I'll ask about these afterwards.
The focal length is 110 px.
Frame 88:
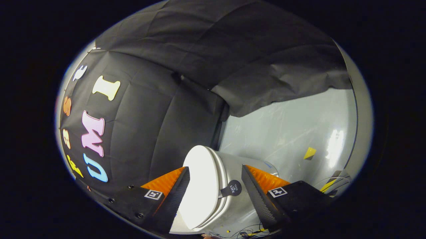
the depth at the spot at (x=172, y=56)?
47.6 cm.

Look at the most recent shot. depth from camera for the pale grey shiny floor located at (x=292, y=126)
40.7 cm.

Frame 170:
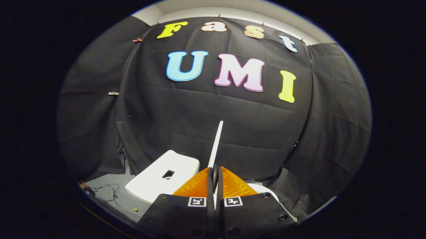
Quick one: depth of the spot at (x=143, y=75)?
72.8 cm.

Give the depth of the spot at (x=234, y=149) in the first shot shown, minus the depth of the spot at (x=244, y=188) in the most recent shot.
63.7 cm.

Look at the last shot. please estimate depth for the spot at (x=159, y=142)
84.5 cm.

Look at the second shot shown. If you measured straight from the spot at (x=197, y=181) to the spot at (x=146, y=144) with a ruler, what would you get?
100.8 cm.

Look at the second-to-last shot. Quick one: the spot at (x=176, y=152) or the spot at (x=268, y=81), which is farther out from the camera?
The spot at (x=176, y=152).

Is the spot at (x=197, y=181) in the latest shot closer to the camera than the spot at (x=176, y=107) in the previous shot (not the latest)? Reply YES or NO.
YES.

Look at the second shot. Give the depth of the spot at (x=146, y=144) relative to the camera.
86.7 cm.

